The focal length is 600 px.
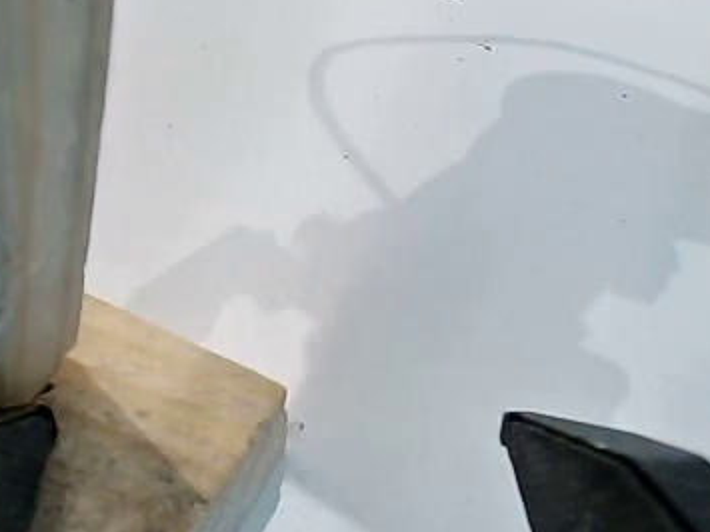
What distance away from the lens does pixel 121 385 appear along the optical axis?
96mm

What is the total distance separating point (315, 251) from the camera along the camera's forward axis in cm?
16.7

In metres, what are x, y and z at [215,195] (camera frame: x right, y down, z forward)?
(-0.040, -0.020, 0.177)

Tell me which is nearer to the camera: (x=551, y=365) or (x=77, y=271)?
(x=77, y=271)

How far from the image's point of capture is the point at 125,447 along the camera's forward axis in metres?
0.088

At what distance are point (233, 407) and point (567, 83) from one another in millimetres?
193

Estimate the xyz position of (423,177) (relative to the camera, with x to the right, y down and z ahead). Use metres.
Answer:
(0.020, -0.026, 0.196)

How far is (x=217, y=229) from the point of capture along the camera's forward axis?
0.550 ft

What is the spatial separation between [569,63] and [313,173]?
0.386ft

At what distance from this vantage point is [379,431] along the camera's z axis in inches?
5.05

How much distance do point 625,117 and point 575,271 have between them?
0.265ft

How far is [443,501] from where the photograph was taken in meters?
0.119

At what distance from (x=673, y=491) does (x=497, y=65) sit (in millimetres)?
202

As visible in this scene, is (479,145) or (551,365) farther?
(479,145)

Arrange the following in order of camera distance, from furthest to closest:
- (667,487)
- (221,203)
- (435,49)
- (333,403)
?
(435,49) → (221,203) → (333,403) → (667,487)

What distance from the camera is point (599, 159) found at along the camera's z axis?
0.706 feet

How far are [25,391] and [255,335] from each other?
0.062 meters

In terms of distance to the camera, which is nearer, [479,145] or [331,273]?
[331,273]

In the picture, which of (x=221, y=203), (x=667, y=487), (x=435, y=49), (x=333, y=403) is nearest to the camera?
(x=667, y=487)

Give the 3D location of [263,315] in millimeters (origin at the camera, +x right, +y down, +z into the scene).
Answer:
(-22, 12, 147)

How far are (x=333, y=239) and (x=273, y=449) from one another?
74 millimetres

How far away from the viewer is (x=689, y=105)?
0.802ft

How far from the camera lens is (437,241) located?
0.178 meters
